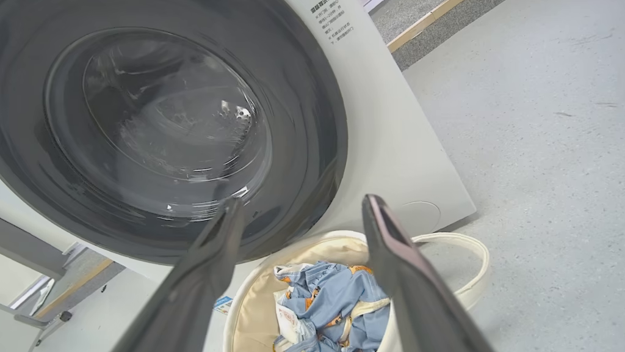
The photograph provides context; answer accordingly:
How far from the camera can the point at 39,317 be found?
1651 mm

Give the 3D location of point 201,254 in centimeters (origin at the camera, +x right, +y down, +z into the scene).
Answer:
(-3.1, 2.2, 8.3)

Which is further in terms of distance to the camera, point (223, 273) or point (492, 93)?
point (492, 93)

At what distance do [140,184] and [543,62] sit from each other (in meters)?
0.919

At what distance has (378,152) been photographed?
45.1 centimetres

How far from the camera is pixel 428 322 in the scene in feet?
0.212

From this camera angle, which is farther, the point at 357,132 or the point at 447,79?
the point at 447,79

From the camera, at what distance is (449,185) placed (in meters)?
0.511

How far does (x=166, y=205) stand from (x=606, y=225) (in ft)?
2.282

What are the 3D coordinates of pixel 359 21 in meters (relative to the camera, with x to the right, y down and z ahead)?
(0.053, -0.176, 0.334)

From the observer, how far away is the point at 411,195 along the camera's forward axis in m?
0.517

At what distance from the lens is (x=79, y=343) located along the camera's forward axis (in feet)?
4.504

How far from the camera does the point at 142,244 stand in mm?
502

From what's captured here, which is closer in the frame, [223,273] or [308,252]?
[223,273]

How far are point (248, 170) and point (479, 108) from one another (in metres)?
0.609

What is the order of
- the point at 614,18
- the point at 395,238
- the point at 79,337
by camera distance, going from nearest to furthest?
the point at 395,238
the point at 614,18
the point at 79,337

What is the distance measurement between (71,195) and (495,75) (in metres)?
0.966

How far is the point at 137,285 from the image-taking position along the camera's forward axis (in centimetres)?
134.7

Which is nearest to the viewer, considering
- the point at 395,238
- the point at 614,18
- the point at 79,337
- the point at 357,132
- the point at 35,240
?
the point at 395,238

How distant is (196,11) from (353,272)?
1.242 feet

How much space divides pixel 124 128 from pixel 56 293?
184.7 cm

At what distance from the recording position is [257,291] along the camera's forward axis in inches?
22.11

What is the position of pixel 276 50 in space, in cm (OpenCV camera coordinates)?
(-3.9, -13.4, 31.4)
